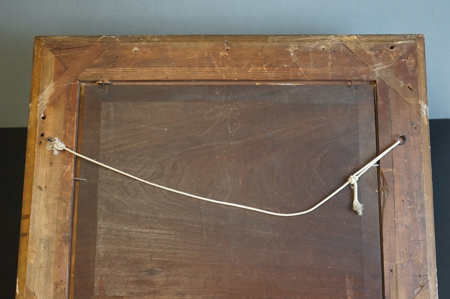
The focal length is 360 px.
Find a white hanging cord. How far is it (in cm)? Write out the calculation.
Location: (352, 178)
Opposite edges: (47, 148), (404, 143)
Span in pixels = sqrt((404 - 47)^2 + (148 - 143)^2) = 357 px
Physical span: about 39.6 cm
Distance from the camera = focal length * physical span / span in pixels = 360 * 39.6 / 357 = 39.9 cm
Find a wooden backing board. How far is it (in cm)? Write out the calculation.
Location: (230, 66)
Opposite edges: (29, 132), (425, 132)
Span in pixels = 425 - 29 = 396 px
Physical span: about 45.4 cm
Distance from the camera = focal length * physical span / span in pixels = 360 * 45.4 / 396 = 41.3 cm
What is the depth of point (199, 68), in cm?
41.8
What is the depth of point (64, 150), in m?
0.411
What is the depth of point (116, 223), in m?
0.405
